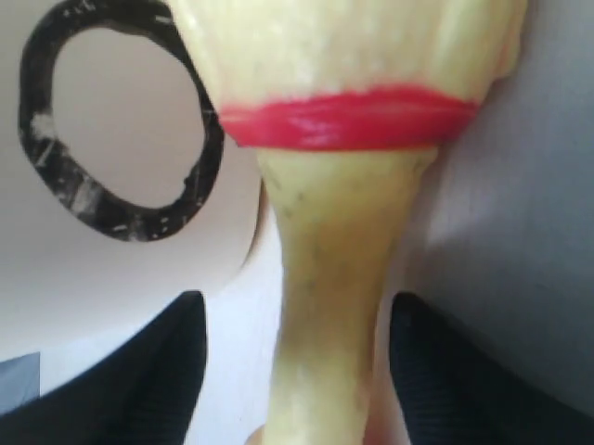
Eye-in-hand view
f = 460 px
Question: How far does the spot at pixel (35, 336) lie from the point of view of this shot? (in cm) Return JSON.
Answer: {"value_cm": 11.4}

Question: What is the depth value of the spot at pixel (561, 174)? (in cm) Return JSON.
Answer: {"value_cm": 10.1}

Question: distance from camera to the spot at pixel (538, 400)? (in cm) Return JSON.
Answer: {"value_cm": 7.1}

